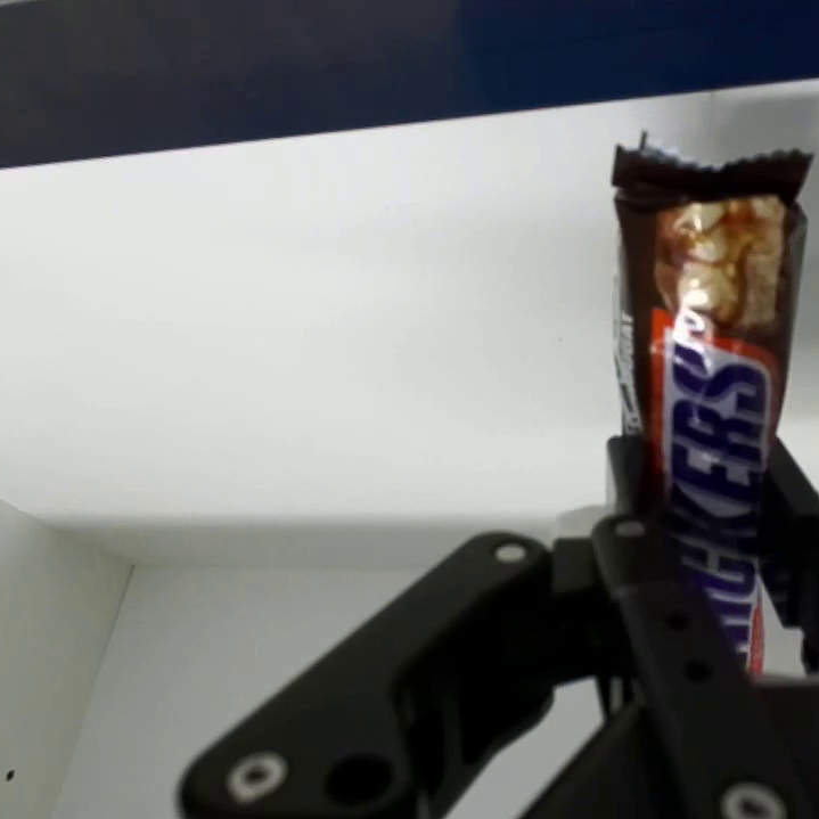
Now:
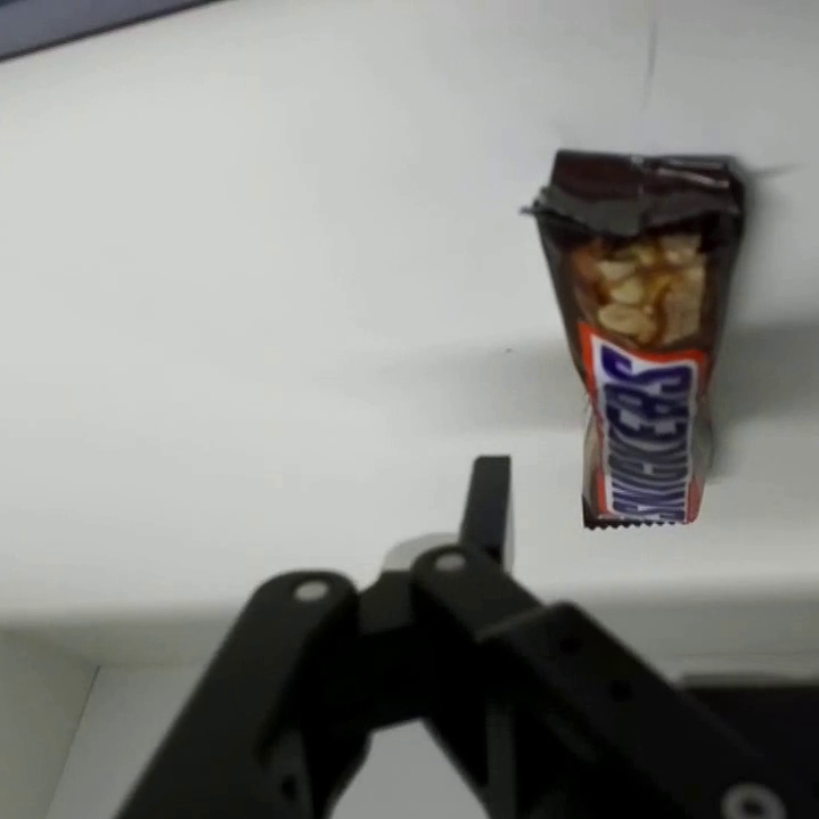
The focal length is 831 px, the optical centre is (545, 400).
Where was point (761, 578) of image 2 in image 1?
hidden
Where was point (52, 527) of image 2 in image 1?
[139, 444]
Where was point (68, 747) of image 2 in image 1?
[105, 633]
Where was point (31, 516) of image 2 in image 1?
[124, 434]
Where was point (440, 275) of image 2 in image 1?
[517, 279]
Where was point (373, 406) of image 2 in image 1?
[441, 364]
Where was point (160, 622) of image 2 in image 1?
[201, 527]
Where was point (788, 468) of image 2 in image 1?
hidden
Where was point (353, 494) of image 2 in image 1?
[406, 429]
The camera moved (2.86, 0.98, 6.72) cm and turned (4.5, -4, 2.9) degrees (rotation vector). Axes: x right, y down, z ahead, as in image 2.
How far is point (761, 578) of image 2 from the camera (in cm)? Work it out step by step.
Same point in image 1: hidden, so can't triangulate
Estimated depth ~ 28.0 cm
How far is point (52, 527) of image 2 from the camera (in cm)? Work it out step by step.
Same point in image 1: (139, 444)
Lens distortion: small
Corrected for the turn = (139, 444) rotated by (-4.5, 4, -2.9) degrees = (210, 526)
Parallax in x = 210 - 52 = 158 px
Pixels from centre = 210 - 545 = -335 px
Depth = (focal length * move right - pixels from centre * move ahead) / parallax = (831 * 2.86 - (-335) * 6.72) / 158 = (2376.66 - (-2251.2)) / 158 = 4627.86 / 158 = 29.3 cm
